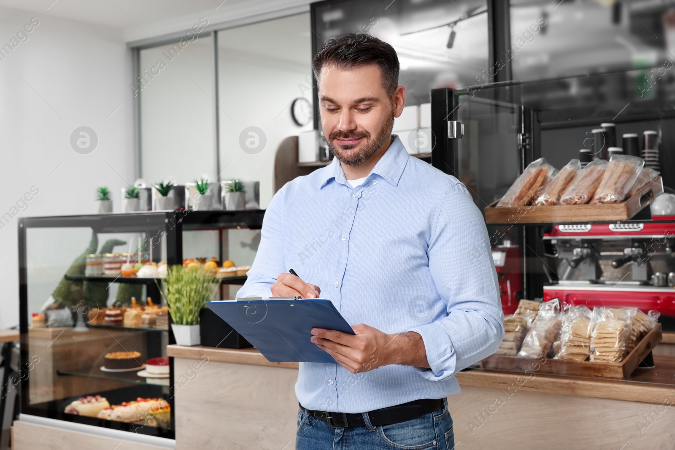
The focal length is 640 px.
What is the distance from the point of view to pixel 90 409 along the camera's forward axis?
321cm

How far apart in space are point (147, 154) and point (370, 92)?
15.8 feet

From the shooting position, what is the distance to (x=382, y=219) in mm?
1334

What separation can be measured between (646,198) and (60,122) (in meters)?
4.52

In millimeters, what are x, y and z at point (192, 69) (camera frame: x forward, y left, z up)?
(5449, 1234, 1322)

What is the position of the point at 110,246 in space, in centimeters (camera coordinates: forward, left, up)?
(321, 114, -11)

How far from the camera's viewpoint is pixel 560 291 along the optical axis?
2.06m

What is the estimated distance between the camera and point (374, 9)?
4.48m

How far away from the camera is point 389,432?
129 centimetres

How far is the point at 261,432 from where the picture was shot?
2.50 metres

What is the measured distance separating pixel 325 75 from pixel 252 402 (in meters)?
1.59

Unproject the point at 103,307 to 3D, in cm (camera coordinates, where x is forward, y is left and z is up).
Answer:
(327, 119, -42)

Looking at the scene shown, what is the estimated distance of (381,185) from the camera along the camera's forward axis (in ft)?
4.52

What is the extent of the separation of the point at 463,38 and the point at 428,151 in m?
0.82

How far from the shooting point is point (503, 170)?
2.04 metres

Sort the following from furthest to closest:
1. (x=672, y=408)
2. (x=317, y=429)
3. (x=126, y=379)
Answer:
(x=126, y=379)
(x=672, y=408)
(x=317, y=429)

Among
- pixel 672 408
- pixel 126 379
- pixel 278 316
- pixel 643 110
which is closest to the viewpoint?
pixel 278 316

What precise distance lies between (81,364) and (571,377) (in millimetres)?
2508

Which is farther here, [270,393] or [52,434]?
[52,434]

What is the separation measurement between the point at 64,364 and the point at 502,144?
2.53m

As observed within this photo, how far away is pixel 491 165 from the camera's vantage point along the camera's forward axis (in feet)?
6.69

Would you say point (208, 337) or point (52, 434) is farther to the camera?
point (52, 434)
